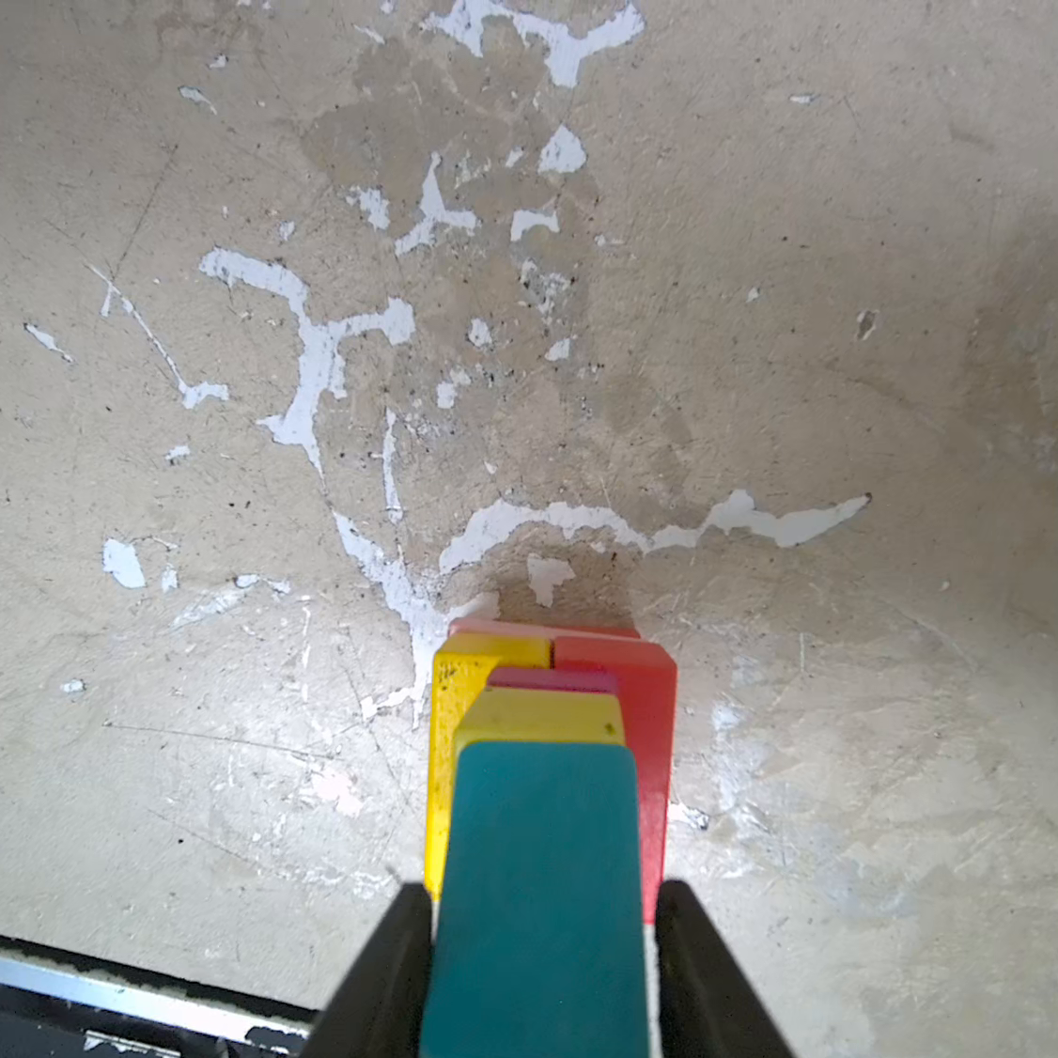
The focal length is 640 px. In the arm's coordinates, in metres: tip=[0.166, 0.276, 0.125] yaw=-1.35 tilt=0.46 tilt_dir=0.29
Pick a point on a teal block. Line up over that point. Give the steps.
Teal block: at (537, 908)
Going straight down, the gripper lands at: (532, 924)
Error right in the image ≈ 0.001 m
Error up in the image ≈ 0.004 m
Image right, in the arm's axes = (cos(yaw), sin(yaw)) = (cos(-1.35), sin(-1.35)) = (0.219, -0.976)
Image up, in the arm's axes = (-sin(yaw), cos(yaw)) = (0.976, 0.219)
Move = error right * image right + error up * image up = 0.001 * (0.219, -0.976) + 0.004 * (0.976, 0.219) = (0.004, 0.000) m
Target = tip + move = (0.166, 0.276) + (0.004, 0.000) = (0.170, 0.276) m
Length of the move = sqrt(0.004^2 + 0.000^2) = 0.004 m
Lined up before moving (within 0.02 m)? 0.004 < 0.02, so yes
